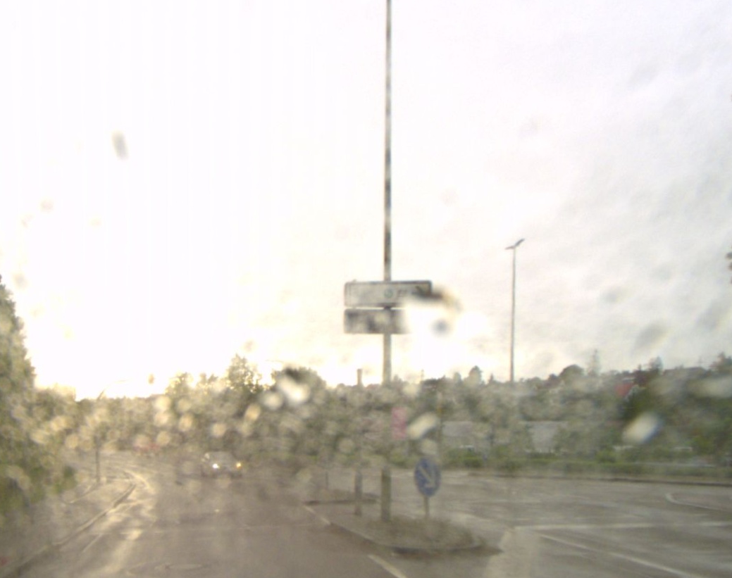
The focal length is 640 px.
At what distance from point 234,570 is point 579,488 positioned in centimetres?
2219

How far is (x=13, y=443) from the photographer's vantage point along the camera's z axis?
20.8m

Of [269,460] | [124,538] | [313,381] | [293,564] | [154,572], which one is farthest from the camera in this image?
[313,381]

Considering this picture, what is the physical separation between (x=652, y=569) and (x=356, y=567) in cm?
372

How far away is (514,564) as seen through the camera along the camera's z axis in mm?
9078

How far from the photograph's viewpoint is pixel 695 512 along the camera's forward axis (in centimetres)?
1656

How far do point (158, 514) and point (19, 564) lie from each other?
8.56 meters

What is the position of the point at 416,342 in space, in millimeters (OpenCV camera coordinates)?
(850, 1001, 12663)

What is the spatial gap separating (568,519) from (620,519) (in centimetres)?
111

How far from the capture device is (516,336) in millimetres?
31626

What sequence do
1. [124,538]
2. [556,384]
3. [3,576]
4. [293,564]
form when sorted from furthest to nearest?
[556,384], [124,538], [293,564], [3,576]

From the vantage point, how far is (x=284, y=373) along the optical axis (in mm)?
53379

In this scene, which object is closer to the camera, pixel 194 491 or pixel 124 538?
pixel 124 538

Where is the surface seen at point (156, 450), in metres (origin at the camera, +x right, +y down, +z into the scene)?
(-22.34, 16.63, 65.42)

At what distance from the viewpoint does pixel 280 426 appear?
50.8 metres

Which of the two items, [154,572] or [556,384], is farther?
[556,384]

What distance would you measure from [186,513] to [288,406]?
36425mm

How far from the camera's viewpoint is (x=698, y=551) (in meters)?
10.6

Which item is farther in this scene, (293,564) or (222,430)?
(222,430)

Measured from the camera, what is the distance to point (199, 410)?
63385mm

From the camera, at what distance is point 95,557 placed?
9096 millimetres

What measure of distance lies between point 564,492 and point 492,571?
1692cm

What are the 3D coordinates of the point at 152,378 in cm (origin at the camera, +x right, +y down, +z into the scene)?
(-1246, 481, 3632)
